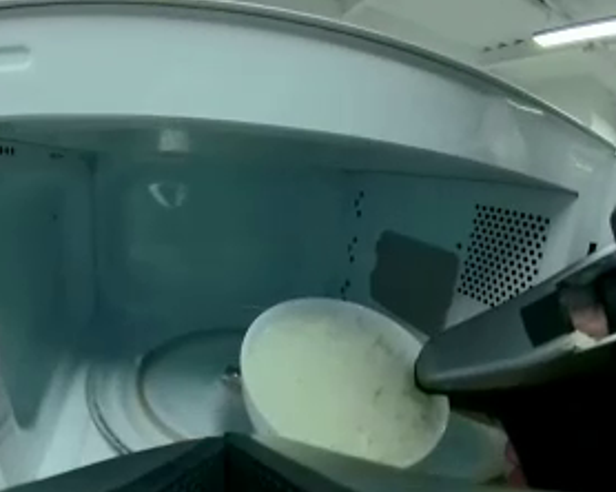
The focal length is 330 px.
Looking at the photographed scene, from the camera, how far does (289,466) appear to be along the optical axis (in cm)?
7.5

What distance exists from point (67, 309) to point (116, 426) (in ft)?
0.39

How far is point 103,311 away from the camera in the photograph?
11.94 inches

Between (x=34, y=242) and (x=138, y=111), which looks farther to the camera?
(x=34, y=242)

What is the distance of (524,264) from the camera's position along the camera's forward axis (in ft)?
0.67

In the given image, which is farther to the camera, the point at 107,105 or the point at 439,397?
the point at 439,397

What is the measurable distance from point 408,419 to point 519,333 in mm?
61

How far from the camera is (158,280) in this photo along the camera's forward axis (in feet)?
1.14

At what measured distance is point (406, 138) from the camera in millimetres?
115

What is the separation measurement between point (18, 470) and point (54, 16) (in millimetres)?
190

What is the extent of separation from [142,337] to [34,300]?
14.3cm

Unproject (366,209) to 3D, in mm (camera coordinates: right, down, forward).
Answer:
(64, -40, 372)

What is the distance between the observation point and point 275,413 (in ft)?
0.43

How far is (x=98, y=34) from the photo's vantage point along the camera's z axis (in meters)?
0.07

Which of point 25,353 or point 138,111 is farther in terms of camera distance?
point 25,353

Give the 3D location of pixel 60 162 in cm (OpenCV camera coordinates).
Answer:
(-16.8, -6.2, 19.0)

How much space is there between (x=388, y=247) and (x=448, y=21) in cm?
443.6

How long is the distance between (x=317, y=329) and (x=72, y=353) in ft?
0.67

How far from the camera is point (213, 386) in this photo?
0.24m

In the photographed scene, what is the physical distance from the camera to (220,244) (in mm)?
369

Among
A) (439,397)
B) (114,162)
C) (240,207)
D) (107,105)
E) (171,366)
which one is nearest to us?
(107,105)

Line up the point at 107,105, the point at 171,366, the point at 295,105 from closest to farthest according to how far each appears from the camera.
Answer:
1. the point at 107,105
2. the point at 295,105
3. the point at 171,366

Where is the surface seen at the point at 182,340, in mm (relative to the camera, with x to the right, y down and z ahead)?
(-117, 90, 295)
